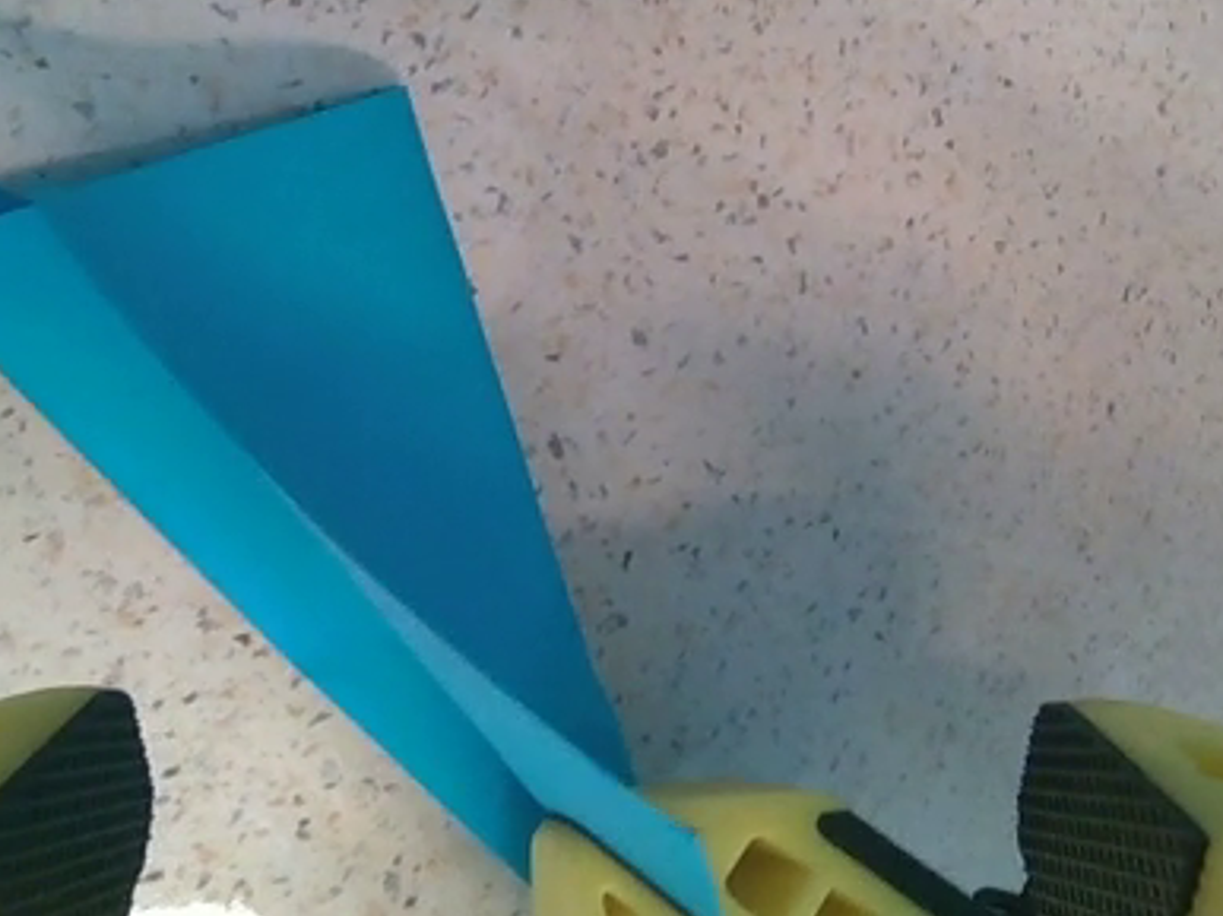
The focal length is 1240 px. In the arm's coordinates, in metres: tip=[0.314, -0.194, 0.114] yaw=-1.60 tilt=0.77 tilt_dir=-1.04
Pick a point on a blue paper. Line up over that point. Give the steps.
Blue paper: at (239, 318)
Going straight down, the gripper lands at: (121, 488)
Error right in the image ≈ 0.017 m
Error up in the image ≈ 0.023 m
Image right, in the arm's axes = (cos(yaw), sin(yaw)) = (cos(-1.60), sin(-1.60)) = (-0.029, -1.000)
Image up, in the arm's axes = (-sin(yaw), cos(yaw)) = (1.000, -0.029)
Move = error right × image right + error up × image up = 0.017 × (-0.029, -1.000) + 0.023 × (1.000, -0.029) = (0.023, -0.018) m
Goal = tip + move = (0.314, -0.194) + (0.023, -0.018) = (0.337, -0.212) m
Length of the move = √(0.023² + (-0.018)²) = 0.029 m
Lined up to begin with (within 0.02 m)? 0.029 ≥ 0.02, so no
